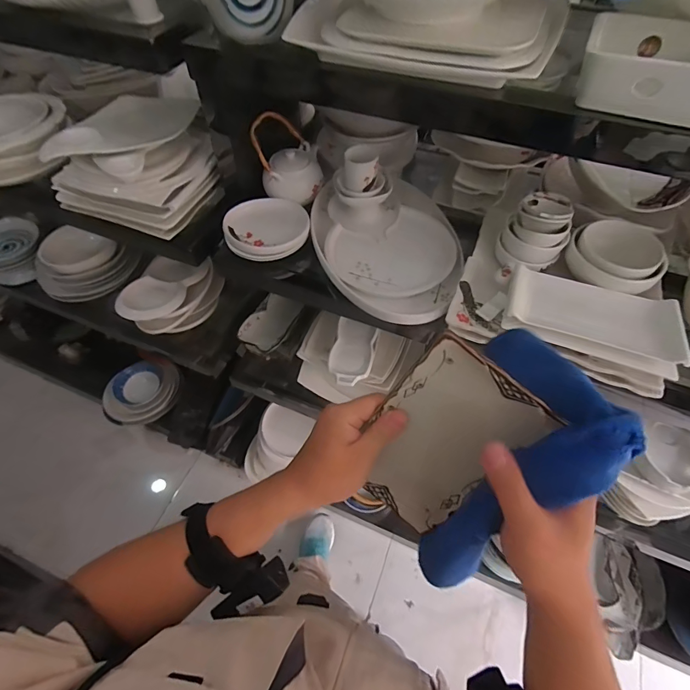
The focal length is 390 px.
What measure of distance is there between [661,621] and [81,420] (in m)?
2.334

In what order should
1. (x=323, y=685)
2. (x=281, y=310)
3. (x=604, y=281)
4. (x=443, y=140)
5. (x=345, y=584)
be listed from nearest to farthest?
(x=323, y=685), (x=604, y=281), (x=443, y=140), (x=281, y=310), (x=345, y=584)

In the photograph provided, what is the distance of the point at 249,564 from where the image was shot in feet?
1.177

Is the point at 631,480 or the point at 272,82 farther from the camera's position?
the point at 272,82

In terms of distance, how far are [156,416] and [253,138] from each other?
1.122m

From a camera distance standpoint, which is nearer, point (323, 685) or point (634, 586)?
point (323, 685)

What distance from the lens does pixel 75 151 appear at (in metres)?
0.797

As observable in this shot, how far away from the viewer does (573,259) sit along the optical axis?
0.699m

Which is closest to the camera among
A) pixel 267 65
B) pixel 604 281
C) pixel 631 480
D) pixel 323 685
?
pixel 323 685

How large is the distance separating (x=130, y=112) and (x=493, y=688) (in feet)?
3.935

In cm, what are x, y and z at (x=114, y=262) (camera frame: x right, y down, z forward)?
(-73.6, -26.3, 125.5)

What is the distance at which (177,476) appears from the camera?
160.0 centimetres

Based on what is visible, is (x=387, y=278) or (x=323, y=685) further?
(x=387, y=278)

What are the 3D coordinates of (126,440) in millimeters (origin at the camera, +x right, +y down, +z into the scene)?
(-961, 421, 1729)

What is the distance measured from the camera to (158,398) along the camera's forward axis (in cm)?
148.7

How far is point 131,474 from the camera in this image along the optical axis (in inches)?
67.41

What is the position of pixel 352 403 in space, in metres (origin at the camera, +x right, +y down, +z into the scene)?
(0.007, 0.054, 0.358)

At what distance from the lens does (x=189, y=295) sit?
1.098 m

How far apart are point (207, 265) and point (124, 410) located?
27.77 inches

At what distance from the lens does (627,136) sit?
5.869ft

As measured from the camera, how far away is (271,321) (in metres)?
1.074

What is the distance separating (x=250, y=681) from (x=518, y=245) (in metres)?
0.705

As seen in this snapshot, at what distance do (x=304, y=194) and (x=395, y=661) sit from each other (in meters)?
0.813
